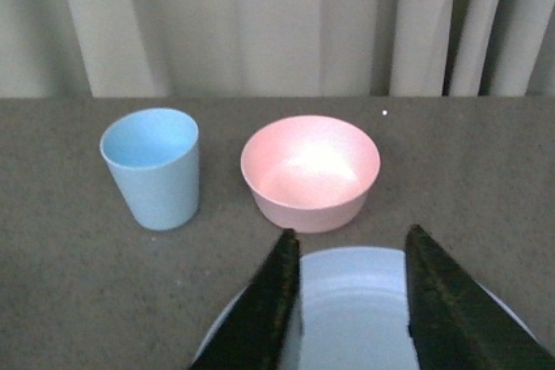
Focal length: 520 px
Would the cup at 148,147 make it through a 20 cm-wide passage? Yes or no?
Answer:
Yes.
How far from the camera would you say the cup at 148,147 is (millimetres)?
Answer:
440
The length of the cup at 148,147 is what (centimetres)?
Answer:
10
